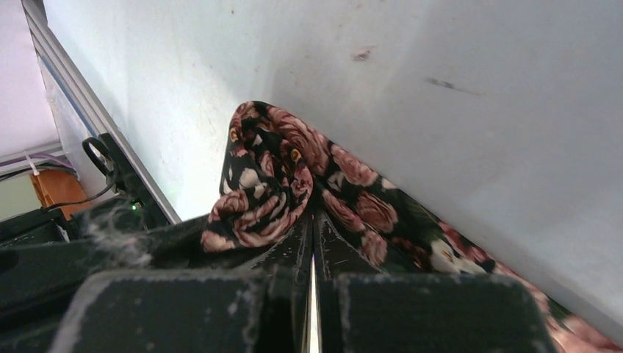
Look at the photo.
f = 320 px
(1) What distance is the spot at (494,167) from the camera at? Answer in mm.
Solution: 96 millimeters.
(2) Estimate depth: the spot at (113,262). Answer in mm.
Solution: 95 millimeters.
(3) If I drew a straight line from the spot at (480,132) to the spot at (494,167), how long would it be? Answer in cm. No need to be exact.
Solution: 1 centimeter.
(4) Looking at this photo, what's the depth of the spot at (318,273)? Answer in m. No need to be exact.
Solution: 0.08 meters.
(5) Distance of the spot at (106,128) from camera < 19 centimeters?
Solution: No.
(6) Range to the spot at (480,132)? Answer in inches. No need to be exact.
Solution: 4 inches.
